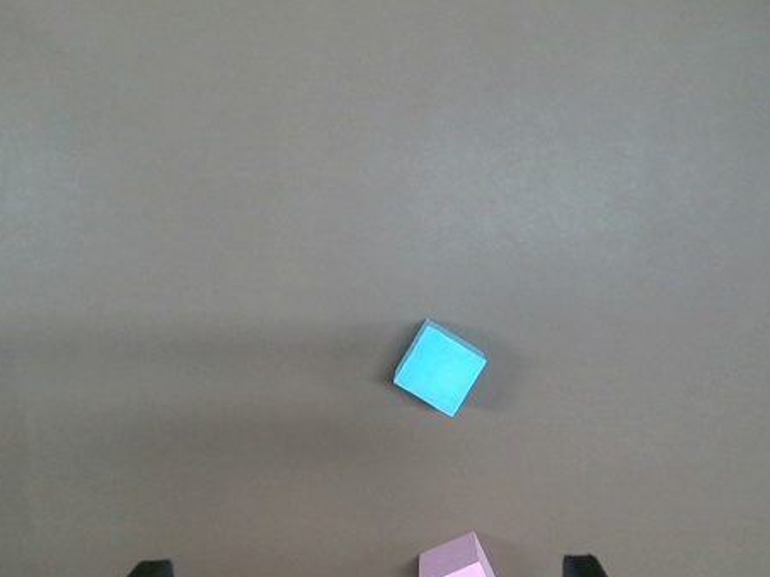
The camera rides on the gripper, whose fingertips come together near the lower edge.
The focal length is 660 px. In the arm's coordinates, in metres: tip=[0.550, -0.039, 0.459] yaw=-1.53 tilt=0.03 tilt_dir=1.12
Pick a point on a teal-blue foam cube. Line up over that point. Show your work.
Teal-blue foam cube: pixel (438, 370)
Where the gripper would land: (411, 347)
Gap right in the image ≈ 0.023 m
Gap up in the image ≈ -0.019 m
Image right, in the arm's axes = (cos(yaw), sin(yaw)) = (cos(-1.53), sin(-1.53)) = (0.041, -0.999)
Image up, in the arm's axes = (-sin(yaw), cos(yaw)) = (0.999, 0.041)
Move = gap right * image right + gap up * image up = 0.023 * (0.041, -0.999) + (-0.019) * (0.999, 0.041) = (-0.018, -0.024) m
Target = tip + move = (0.550, -0.039) + (-0.018, -0.024) = (0.532, -0.063) m
Length of the move = sqrt((-0.018)^2 + (-0.024)^2) = 0.030 m
Already lined up (within 0.02 m)? 0.030 >= 0.02, so no
